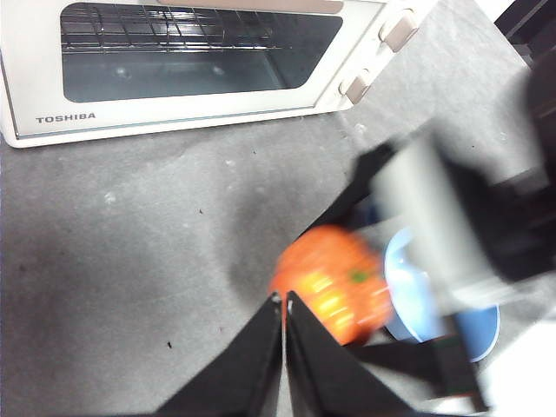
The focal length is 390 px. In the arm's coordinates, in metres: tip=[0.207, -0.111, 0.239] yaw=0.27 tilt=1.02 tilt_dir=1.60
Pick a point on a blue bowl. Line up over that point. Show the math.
Blue bowl: at (410, 329)
Spot straight below the gripper: (181, 411)
Offset right in the picture ≈ 0.181 m
Offset up in the picture ≈ 0.064 m
Picture right, in the arm's axes = (cos(yaw), sin(yaw)) = (cos(0.27), sin(0.27)) = (0.964, 0.267)
Picture up, in the arm's axes = (-sin(yaw), cos(yaw)) = (-0.267, 0.964)
Move = offset right × picture right + offset up × picture up = 0.181 × (0.964, 0.267) + 0.064 × (-0.267, 0.964) = (0.157, 0.110) m
New position = tip + move = (0.207, -0.111) + (0.157, 0.110) = (0.364, -0.001) m
Distance to move = √(0.157² + 0.110²) = 0.192 m
Lined up before moving (within 0.02 m)? 0.192 ≥ 0.02, so no
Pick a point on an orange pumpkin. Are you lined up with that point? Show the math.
Orange pumpkin: at (328, 265)
Spot straight below the gripper: (181, 411)
Offset right in the picture ≈ 0.050 m
Offset up in the picture ≈ 0.053 m
Picture right, in the arm's axes = (cos(yaw), sin(yaw)) = (cos(0.27), sin(0.27)) = (0.964, 0.267)
Picture up, in the arm's axes = (-sin(yaw), cos(yaw)) = (-0.267, 0.964)
Move = offset right × picture right + offset up × picture up = 0.050 × (0.964, 0.267) + 0.053 × (-0.267, 0.964) = (0.034, 0.064) m
New position = tip + move = (0.207, -0.111) + (0.034, 0.064) = (0.241, -0.047) m
Distance to move = √(0.034² + 0.064²) = 0.072 m
Lined up (within 0.02 m)? 0.072 ≥ 0.02, so no
